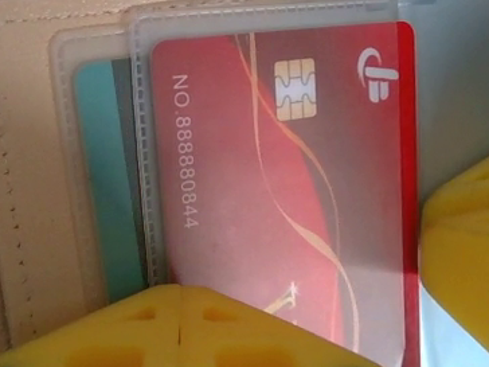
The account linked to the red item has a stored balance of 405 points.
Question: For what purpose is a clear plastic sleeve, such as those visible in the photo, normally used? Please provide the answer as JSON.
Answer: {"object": "clear plastic sleeve", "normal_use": "holding and protecting a card"}

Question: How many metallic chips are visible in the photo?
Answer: There is one metallic chip visible.

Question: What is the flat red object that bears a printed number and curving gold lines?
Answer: It is a plastic card with a chip.

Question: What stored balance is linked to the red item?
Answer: The stored balance linked to the red item is 405 points.

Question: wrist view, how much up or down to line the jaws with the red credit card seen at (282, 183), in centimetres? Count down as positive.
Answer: -1.8

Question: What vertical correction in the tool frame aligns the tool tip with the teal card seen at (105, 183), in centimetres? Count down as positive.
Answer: -2.4

